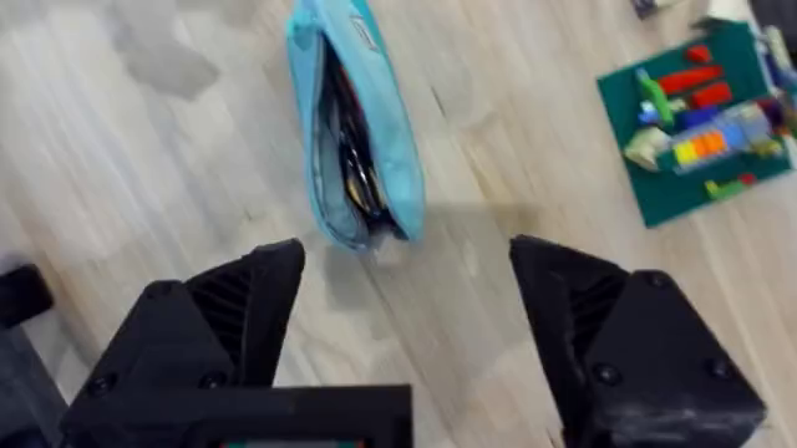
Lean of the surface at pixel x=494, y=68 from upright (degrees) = 90 degrees
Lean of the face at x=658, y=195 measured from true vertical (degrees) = 88 degrees
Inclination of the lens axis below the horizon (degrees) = 84 degrees
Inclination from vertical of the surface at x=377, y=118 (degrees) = 35 degrees
